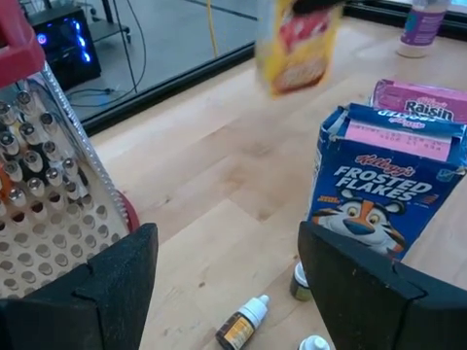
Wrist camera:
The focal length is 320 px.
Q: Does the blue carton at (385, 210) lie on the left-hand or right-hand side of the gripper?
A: right
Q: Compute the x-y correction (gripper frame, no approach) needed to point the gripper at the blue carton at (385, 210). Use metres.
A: 0.116 right; 0.036 down
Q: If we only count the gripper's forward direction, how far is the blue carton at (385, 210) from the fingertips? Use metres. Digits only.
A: 0.094
